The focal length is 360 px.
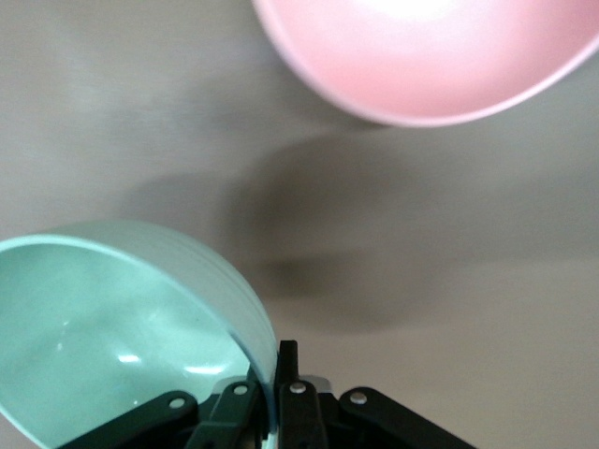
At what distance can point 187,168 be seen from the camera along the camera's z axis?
0.23m

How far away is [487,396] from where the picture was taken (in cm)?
25.3

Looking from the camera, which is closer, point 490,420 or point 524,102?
point 524,102

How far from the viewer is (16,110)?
0.765 feet

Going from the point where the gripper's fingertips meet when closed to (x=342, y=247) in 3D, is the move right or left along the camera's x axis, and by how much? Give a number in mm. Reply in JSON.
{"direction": "right", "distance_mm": 36}

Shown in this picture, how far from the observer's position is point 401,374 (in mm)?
260

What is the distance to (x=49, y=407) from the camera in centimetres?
15.5

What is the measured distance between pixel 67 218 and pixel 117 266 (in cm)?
13.0

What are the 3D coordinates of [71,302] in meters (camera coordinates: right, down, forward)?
(-0.105, 0.035, 0.163)

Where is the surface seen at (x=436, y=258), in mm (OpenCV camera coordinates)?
(81, 20, 218)

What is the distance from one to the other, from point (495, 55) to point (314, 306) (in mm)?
177

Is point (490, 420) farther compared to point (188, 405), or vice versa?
point (490, 420)

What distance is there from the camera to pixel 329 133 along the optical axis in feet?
0.65

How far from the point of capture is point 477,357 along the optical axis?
242 mm

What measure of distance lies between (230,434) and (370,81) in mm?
140

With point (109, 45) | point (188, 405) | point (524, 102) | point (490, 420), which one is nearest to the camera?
point (188, 405)

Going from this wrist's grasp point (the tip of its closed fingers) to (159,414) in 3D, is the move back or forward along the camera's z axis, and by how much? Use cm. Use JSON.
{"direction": "back", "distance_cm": 6.1}

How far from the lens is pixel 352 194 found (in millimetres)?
211

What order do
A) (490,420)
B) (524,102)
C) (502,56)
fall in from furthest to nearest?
(490,420) > (524,102) > (502,56)

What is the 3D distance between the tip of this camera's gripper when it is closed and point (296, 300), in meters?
0.09

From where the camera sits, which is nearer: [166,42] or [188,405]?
[188,405]

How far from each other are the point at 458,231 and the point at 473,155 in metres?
0.04

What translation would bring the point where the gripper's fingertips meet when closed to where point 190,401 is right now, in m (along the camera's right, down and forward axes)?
(-0.023, -0.006, -0.055)

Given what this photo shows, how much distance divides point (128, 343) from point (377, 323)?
153 millimetres

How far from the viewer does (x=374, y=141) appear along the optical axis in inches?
7.74

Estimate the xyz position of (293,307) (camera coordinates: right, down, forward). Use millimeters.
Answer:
(-6, 57, 253)

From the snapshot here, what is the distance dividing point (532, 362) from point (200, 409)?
0.726 ft
